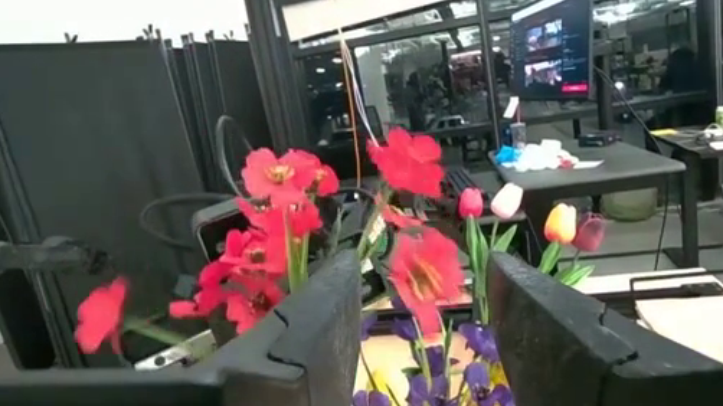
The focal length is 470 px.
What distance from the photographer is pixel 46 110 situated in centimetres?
212.0

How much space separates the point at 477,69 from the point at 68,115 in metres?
2.67

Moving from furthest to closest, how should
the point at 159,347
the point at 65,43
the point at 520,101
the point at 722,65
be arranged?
the point at 722,65 → the point at 65,43 → the point at 520,101 → the point at 159,347

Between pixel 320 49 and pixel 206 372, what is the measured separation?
385.8 centimetres

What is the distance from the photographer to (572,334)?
66mm

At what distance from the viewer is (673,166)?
1.20m

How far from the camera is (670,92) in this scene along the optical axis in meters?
3.25

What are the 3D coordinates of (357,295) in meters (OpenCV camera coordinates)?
(-0.001, 0.019, 0.094)

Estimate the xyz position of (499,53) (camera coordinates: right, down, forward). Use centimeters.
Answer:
(104.5, -112.9, 344.1)

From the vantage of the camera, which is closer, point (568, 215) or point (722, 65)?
point (568, 215)

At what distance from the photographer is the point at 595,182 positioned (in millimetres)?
1197

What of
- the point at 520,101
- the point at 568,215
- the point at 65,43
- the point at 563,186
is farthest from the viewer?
the point at 65,43

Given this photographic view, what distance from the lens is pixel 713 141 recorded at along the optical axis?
81.78 inches

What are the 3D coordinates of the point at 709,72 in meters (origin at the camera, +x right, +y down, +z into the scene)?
(2.486, -0.930, 3.141)

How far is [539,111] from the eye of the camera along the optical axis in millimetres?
3118

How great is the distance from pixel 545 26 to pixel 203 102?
208.2 centimetres

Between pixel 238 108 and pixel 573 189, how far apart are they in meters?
2.29

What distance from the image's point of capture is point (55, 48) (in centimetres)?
214.8

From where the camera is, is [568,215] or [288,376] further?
[568,215]

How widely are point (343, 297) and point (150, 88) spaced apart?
107.85 inches

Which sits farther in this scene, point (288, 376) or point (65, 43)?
point (65, 43)

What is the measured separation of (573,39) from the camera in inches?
48.59

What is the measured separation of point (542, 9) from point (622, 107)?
219.1cm
